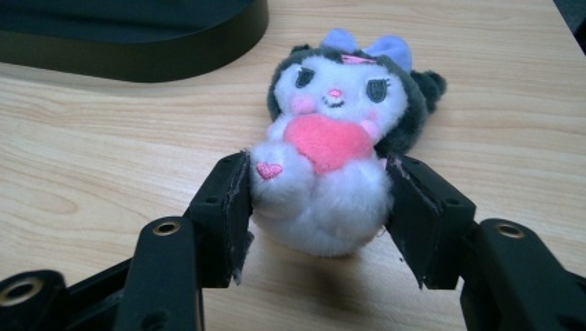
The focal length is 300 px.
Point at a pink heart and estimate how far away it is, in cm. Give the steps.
Position in the image: (332, 151)
Endpoints: (299, 150), (359, 127)
Span in pixels = √((359 − 299)² + (150 − 127)²) = 64 px
Physical span ≈ 2.1 cm
Distance from the camera = focal length × physical span / span in pixels = 300 × 2.1 / 64 = 9.8 cm
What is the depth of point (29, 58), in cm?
21.0
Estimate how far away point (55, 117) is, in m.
0.187
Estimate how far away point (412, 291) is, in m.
0.120
